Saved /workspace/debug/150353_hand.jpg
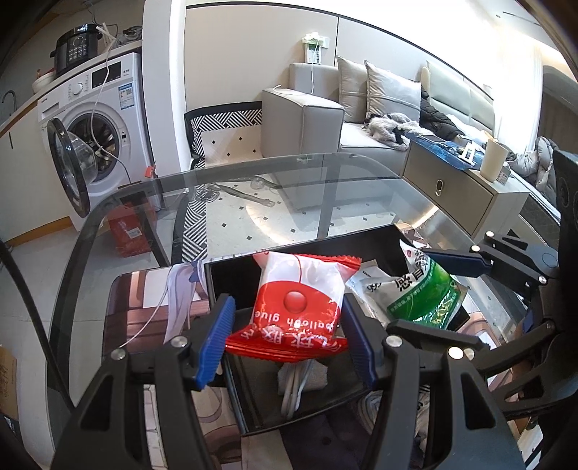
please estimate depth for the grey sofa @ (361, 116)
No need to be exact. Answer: 122 centimetres
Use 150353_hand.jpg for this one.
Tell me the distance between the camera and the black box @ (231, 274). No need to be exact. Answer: 17 centimetres
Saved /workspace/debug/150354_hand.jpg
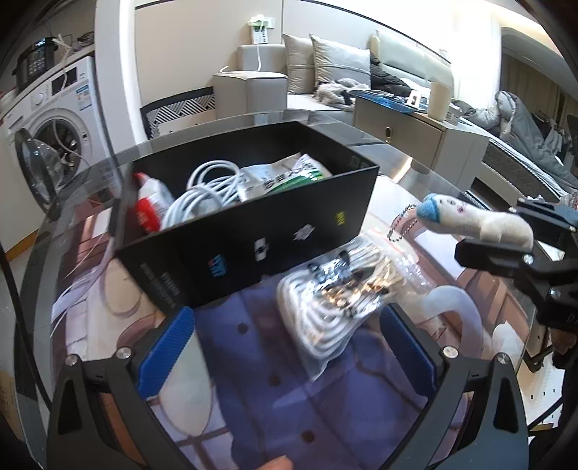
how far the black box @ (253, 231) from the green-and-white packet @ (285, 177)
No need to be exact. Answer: 6 centimetres
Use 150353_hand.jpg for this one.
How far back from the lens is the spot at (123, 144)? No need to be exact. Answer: 73 centimetres
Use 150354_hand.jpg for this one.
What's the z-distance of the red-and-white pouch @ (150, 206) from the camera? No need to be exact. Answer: 14 centimetres
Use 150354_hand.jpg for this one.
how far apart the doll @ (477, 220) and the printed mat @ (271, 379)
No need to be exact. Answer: 16 centimetres
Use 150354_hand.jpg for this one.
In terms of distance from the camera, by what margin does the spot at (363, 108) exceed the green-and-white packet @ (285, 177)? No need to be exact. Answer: 57 centimetres
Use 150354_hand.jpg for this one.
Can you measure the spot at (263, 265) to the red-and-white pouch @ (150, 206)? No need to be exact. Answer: 9 centimetres
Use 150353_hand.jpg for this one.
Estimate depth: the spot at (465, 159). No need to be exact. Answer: 56 centimetres
